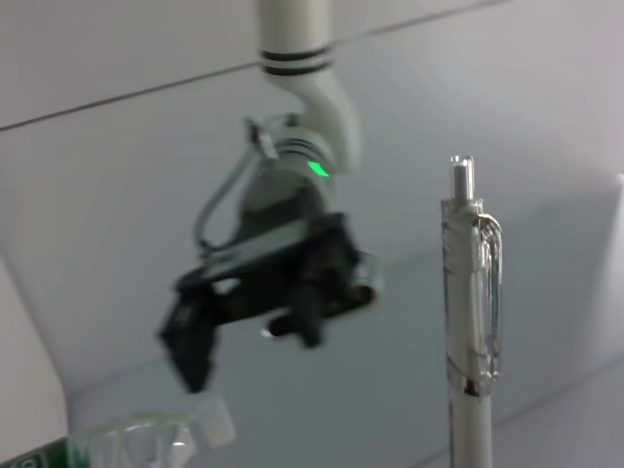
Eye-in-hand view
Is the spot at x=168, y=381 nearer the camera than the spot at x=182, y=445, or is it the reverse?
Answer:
spot at x=182, y=445
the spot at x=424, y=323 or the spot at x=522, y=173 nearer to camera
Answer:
spot at x=424, y=323
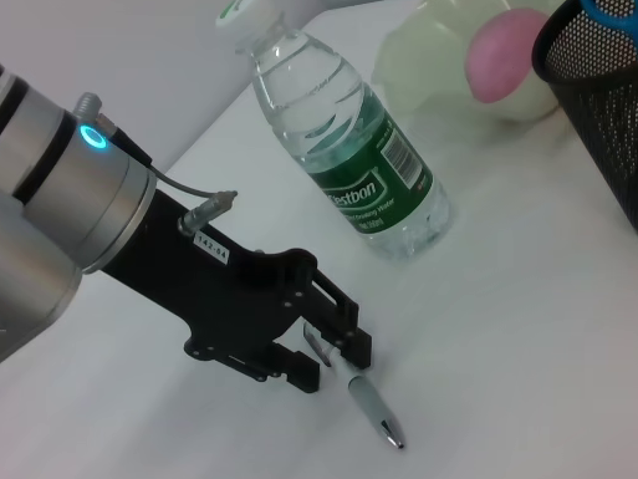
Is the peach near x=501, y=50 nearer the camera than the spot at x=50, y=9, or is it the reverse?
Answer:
peach near x=501, y=50
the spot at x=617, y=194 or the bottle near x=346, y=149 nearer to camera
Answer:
spot at x=617, y=194
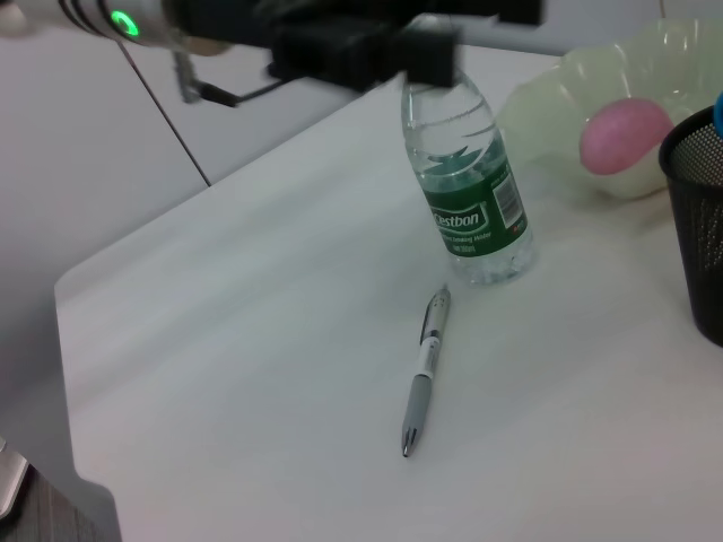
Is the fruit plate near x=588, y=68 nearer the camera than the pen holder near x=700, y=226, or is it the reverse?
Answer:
pen holder
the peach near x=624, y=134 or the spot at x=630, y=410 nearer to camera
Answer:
spot at x=630, y=410
